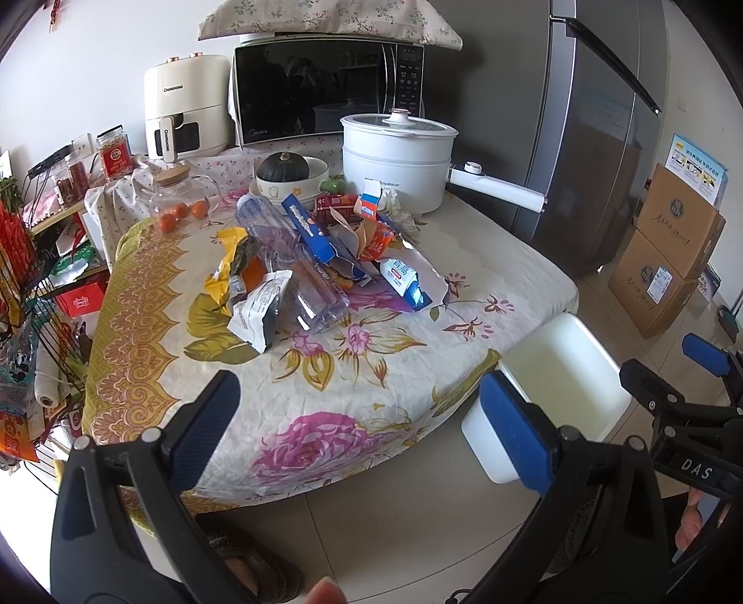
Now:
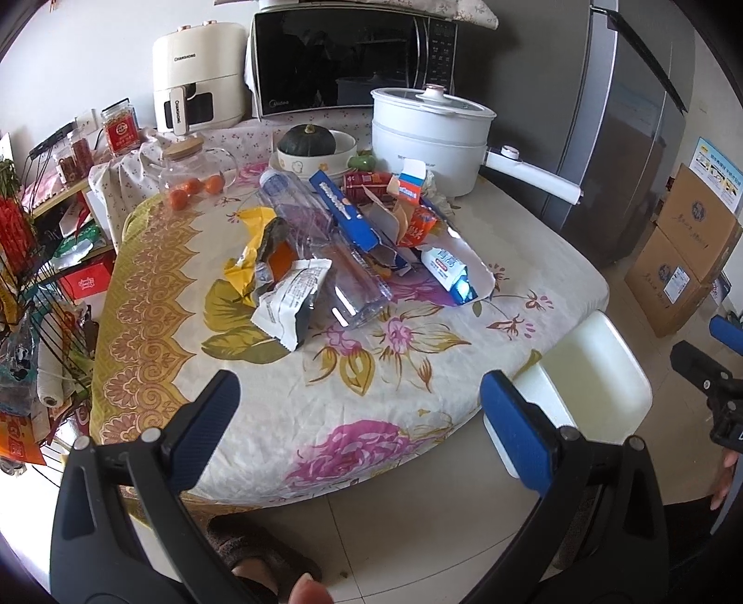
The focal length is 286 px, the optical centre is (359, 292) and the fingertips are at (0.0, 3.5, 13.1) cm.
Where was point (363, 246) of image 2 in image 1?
[322, 259]
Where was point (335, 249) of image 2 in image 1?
[299, 263]
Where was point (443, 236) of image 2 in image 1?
[400, 248]
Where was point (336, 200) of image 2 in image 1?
[303, 220]
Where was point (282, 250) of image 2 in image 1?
[254, 265]
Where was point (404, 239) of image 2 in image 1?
[365, 253]
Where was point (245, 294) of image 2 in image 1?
[222, 303]
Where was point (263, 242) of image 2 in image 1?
[237, 258]
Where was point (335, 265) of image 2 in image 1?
[297, 276]
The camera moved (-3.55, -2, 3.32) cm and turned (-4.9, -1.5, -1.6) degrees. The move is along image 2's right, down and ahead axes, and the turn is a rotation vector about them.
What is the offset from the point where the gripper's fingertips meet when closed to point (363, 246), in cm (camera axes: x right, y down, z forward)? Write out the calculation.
Same point in image 1: (322, 259)
Lens distortion: small
Without the rotation = (322, 259) rotated by (4.9, 1.5, 1.6) degrees = (330, 233)
Disparity in x = 330 - 363 = -33 px
Pixels from centre = 330 - 359 = -29 px
Depth = (focal length · move right - pixels from centre · move ahead) / disparity = (286 · (-3.55) - (-29) · 3.32) / (-33) = (-1015.3 - (-96.28)) / (-33) = -919.02 / (-33) = 27.8 cm
Right of the camera = (x - centre x) · depth / focal length = (363 - 359) · 27.8 / 286 = 0.4 cm
Down from the camera = (y - centre y) · depth / focal length = (246 - 292) · 27.8 / 286 = -4.5 cm
From the fingertips = (right, down, depth) - fingertips = (0.4, -4.5, 27.8) - (0.0, 3.5, 13.1) = (0.4, -8.0, 14.7) cm
Between the fingers? no
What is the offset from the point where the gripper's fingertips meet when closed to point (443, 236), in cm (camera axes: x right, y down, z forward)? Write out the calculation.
Same point in image 1: (400, 248)
Lens distortion: too large to triangulate
Estimated depth ≈ 31.1 cm
Right of the camera ≈ 9.6 cm
Down from the camera ≈ -6.4 cm
From the fingertips = (right, down, depth) - fingertips = (9.6, -6.4, 31.1) - (0.0, 3.5, 13.1) = (9.6, -9.9, 18.0) cm
Between the fingers? no
